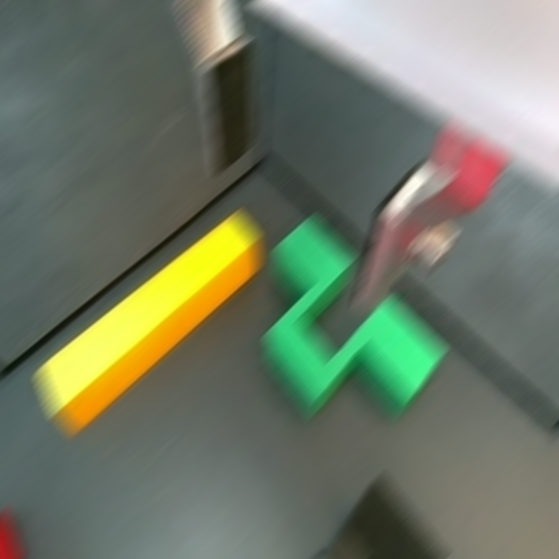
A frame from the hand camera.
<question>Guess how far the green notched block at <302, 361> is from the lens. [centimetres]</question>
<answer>28.2</answer>
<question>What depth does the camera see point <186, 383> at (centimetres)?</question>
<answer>30.5</answer>
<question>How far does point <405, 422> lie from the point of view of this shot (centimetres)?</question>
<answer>28.9</answer>
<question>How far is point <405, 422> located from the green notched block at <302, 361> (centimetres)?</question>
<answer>9.7</answer>
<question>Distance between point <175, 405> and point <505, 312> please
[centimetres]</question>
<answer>29.7</answer>
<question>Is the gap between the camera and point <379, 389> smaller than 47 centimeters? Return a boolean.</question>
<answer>True</answer>
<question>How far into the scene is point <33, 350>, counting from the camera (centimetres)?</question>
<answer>31.9</answer>
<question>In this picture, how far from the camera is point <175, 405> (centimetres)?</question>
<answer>29.6</answer>
